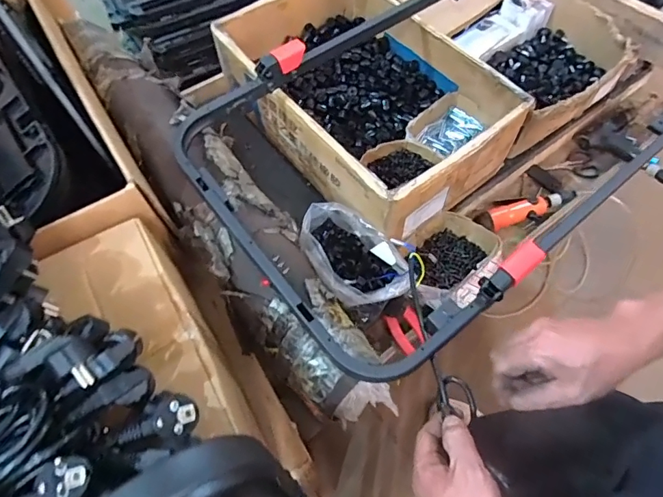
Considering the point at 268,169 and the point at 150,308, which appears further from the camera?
the point at 268,169

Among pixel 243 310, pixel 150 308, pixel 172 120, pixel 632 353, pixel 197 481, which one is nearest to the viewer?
pixel 197 481

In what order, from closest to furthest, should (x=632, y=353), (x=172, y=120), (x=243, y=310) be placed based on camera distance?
(x=632, y=353), (x=243, y=310), (x=172, y=120)

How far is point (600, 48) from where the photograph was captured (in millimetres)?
953

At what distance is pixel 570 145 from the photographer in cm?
98.5

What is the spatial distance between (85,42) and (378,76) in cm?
55.9

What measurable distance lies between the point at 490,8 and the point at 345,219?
652 millimetres

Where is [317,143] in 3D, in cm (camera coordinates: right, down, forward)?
(-2.2, -17.4, 74.8)

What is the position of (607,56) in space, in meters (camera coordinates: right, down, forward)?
(0.599, -0.418, 0.949)

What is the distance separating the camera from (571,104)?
0.805 m

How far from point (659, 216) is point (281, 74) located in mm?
988

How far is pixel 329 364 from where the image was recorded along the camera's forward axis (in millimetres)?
554

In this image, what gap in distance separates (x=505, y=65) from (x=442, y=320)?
2.315 ft

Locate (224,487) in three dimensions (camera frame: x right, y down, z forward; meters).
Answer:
(-0.077, 0.171, 0.352)

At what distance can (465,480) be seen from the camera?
0.438 m

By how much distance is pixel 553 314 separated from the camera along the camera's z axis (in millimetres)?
1444

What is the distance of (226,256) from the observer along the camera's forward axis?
0.629 meters

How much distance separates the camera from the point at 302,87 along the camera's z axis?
0.954 metres

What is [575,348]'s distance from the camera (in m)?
0.451

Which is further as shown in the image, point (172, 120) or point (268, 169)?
point (268, 169)

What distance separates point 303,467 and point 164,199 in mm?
444

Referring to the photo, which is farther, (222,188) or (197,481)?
(222,188)

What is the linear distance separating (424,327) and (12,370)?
410 millimetres
